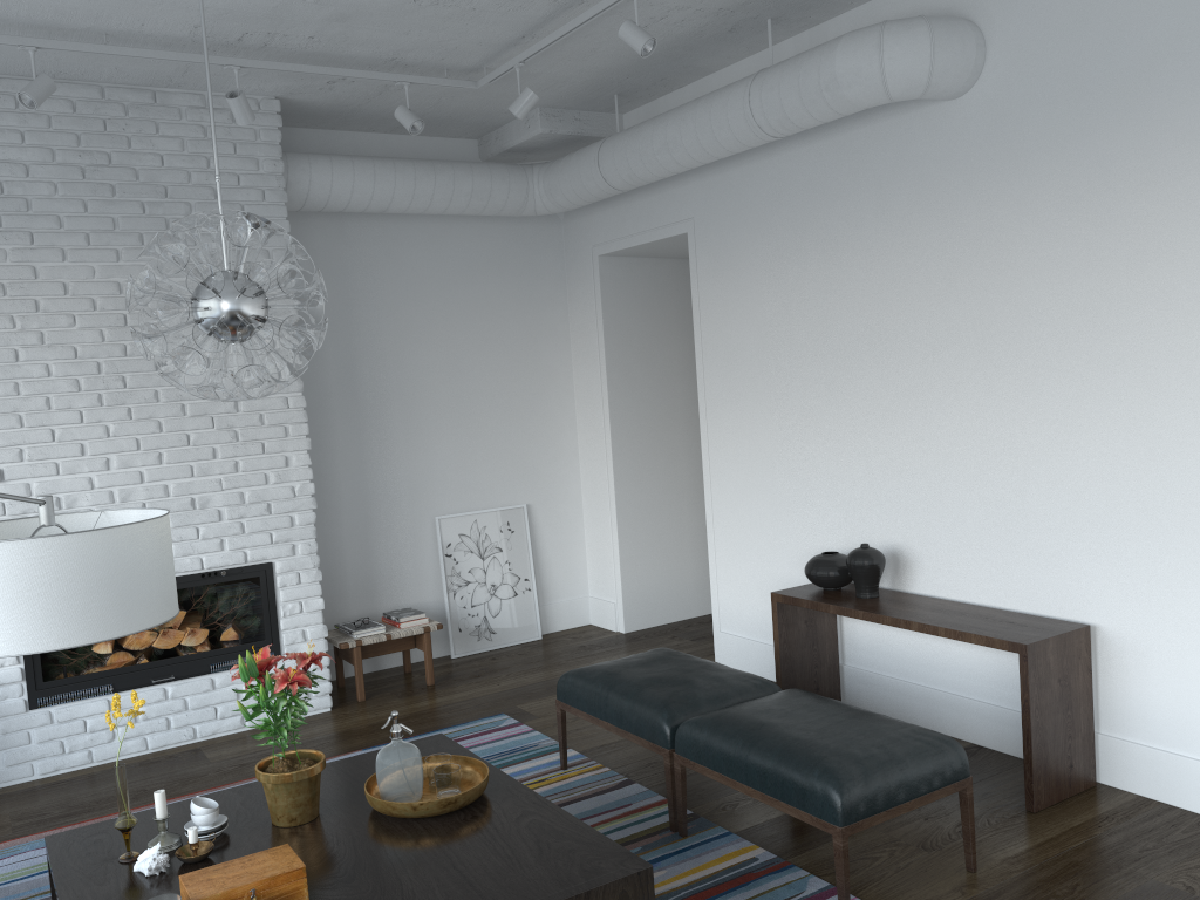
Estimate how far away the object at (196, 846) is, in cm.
291.4
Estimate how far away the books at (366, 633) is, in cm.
586.2
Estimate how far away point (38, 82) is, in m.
4.105
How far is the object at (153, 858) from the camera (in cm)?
286.9
